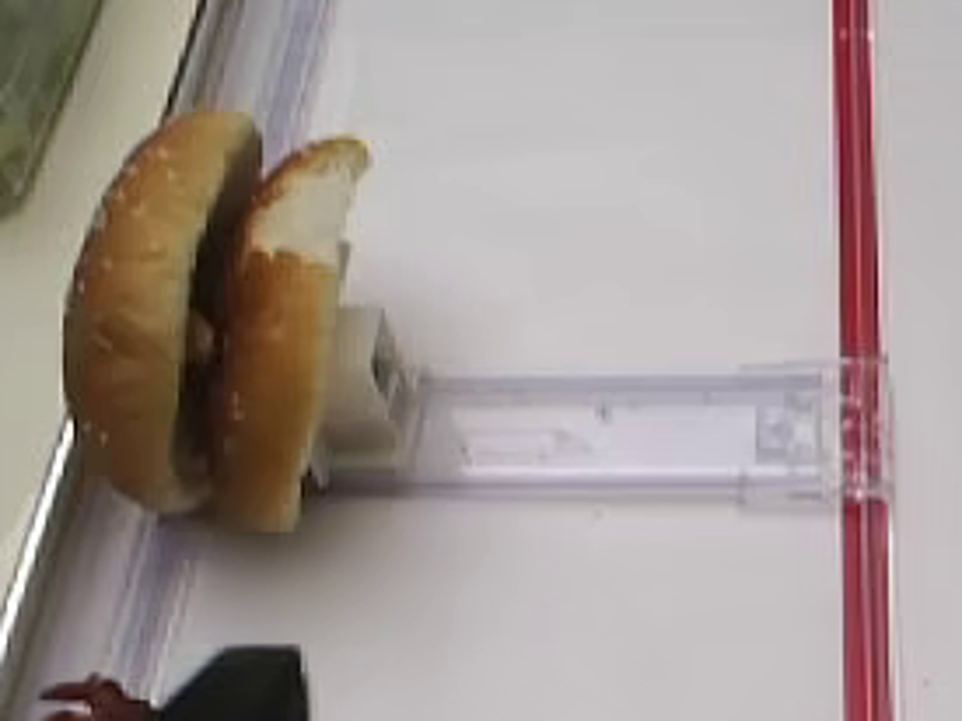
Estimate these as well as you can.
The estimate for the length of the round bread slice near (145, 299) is 0.081 m.
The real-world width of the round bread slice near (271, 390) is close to 0.023 m.
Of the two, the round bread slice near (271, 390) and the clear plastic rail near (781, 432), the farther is the clear plastic rail.
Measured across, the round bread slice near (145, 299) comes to 0.029 m.
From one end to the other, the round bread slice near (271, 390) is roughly 0.085 m.
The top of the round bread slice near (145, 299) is 0.089 m above the table.
